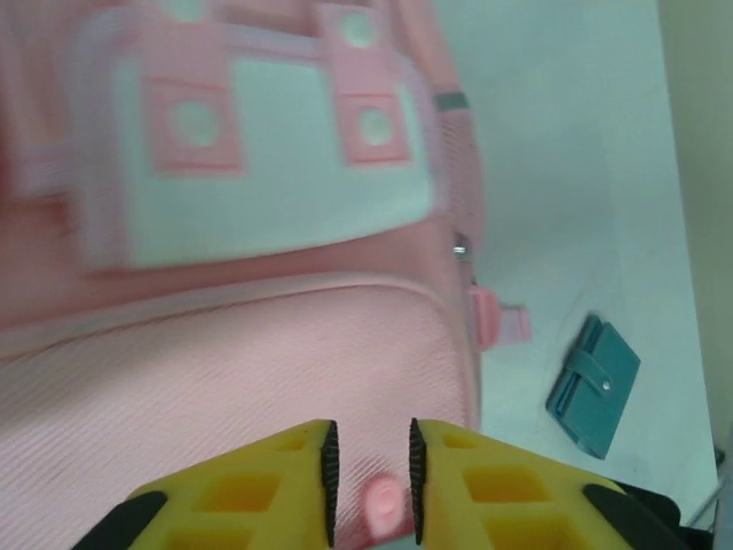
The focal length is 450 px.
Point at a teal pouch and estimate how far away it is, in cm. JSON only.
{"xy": [592, 384], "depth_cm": 38.8}
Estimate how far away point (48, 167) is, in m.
0.115
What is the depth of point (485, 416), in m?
0.340
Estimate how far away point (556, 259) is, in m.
0.389
